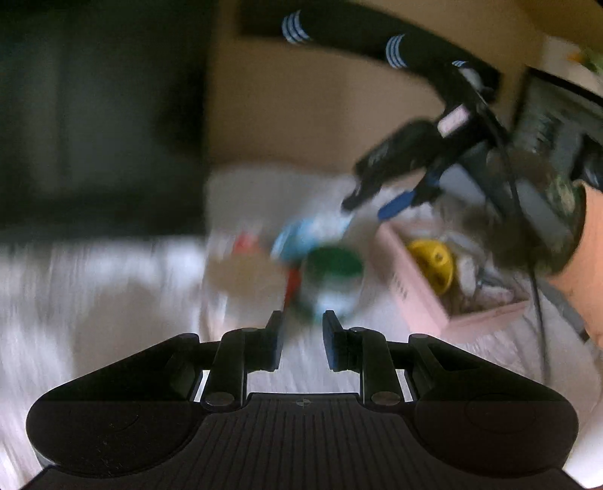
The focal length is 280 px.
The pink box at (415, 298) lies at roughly 344 mm from the camera.
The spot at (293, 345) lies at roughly 308 mm from the camera.
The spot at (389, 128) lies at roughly 430 mm from the camera.
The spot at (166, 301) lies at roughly 313 mm from the camera.
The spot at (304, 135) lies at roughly 401 mm from the camera.
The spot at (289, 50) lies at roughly 313 mm from the camera.
